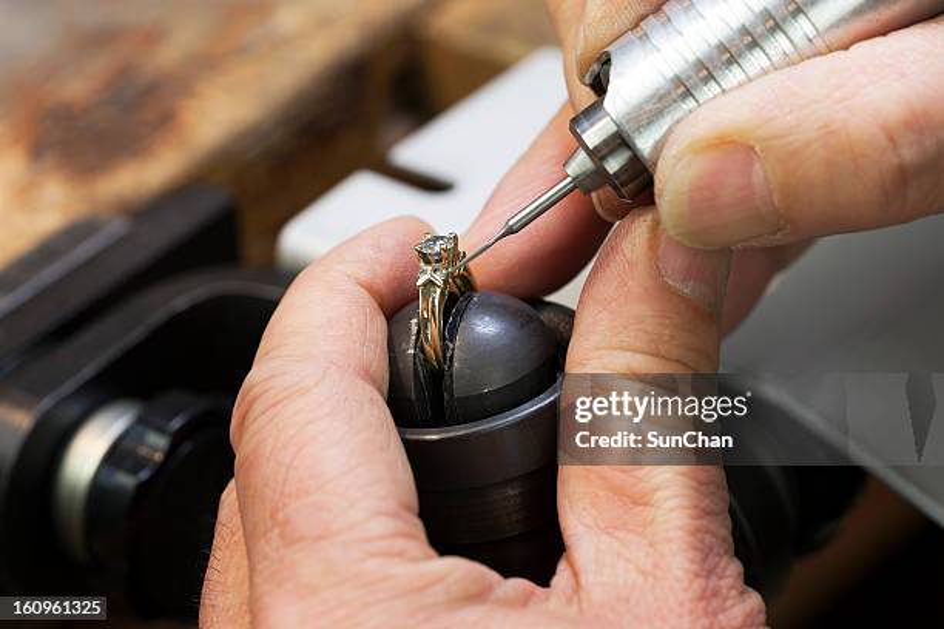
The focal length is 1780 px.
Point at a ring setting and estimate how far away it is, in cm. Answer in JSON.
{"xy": [438, 290], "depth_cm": 23.6}
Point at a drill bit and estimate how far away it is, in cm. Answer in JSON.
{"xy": [525, 216], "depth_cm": 24.3}
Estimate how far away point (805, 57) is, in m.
0.220
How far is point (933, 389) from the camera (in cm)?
26.9
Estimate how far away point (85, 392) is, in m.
0.299
